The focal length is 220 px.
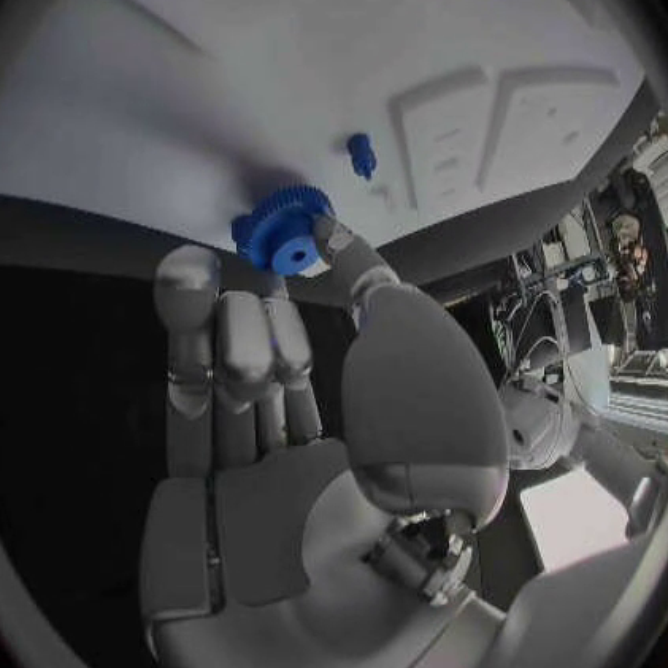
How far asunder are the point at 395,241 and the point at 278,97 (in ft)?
0.745

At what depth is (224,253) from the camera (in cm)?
18.9

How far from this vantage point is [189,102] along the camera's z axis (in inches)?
2.08

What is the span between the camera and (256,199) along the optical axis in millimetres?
125

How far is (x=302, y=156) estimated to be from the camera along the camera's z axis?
103mm

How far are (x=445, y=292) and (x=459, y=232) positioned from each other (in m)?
1.152

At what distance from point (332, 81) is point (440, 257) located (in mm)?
382

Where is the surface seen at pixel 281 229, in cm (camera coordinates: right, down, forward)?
(-3.1, -5.1, 12.0)

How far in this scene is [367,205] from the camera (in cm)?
16.7

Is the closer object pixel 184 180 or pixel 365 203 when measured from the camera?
pixel 184 180

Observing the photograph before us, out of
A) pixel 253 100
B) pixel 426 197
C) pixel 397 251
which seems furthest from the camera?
pixel 397 251

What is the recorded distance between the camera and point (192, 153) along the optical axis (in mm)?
75

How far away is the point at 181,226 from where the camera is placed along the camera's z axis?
0.121 m

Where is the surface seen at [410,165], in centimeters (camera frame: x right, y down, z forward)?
(5.1, -8.7, 11.9)

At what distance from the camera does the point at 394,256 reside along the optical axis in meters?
0.321

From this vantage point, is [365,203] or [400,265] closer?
[365,203]

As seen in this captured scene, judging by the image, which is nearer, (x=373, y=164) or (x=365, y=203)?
(x=373, y=164)

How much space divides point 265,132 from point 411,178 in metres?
0.104

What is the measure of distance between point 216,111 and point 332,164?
7.2cm

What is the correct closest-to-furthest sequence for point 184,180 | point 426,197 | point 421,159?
point 184,180, point 421,159, point 426,197

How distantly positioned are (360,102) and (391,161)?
50 millimetres

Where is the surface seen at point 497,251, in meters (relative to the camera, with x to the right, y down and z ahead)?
(0.404, -0.155, 0.424)

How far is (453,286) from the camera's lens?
125.4 centimetres
